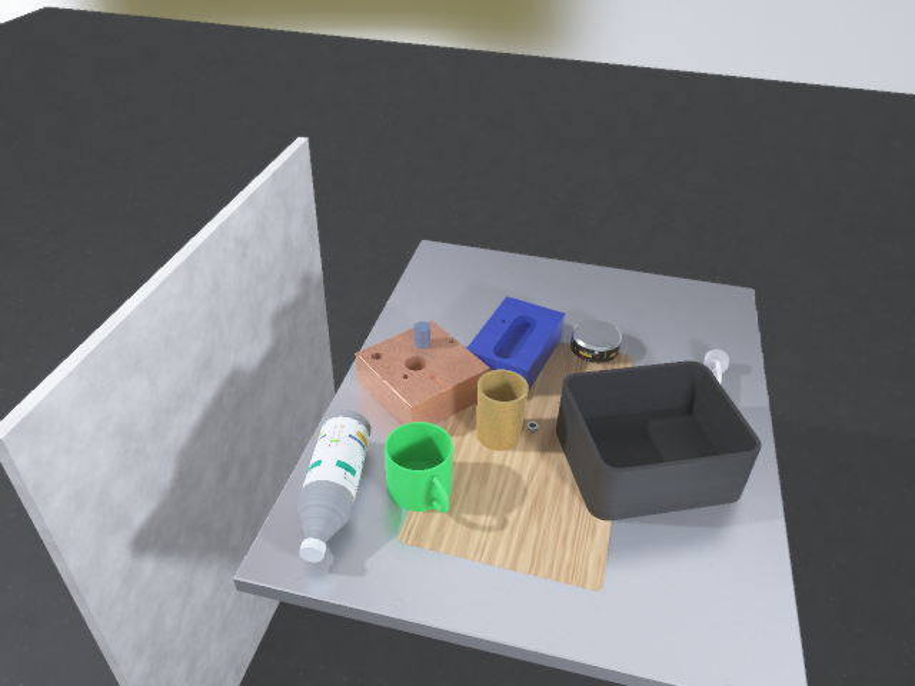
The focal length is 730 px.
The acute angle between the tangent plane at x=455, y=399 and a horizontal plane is 90°.
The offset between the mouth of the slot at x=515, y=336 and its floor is 1.9 cm.
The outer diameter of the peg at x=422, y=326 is 2.6 cm.
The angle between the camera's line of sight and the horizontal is 38°.
